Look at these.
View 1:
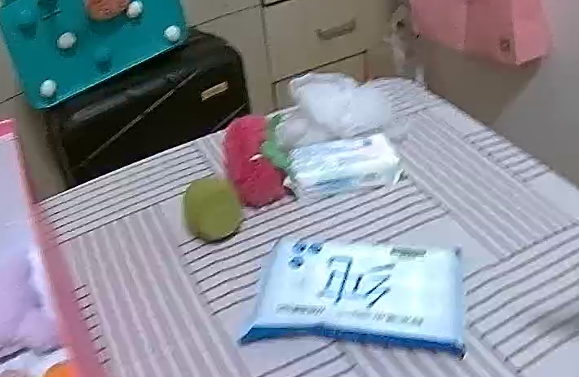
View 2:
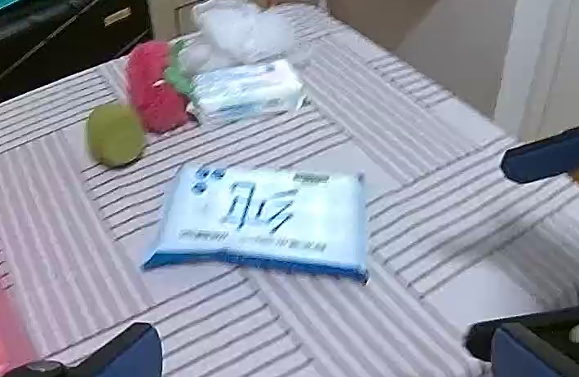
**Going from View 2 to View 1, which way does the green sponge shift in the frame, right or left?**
right

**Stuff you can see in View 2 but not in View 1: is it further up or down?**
down

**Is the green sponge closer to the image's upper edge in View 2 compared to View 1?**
yes

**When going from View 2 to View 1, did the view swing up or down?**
up

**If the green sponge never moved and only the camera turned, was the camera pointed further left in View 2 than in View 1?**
no

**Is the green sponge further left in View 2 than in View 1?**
yes

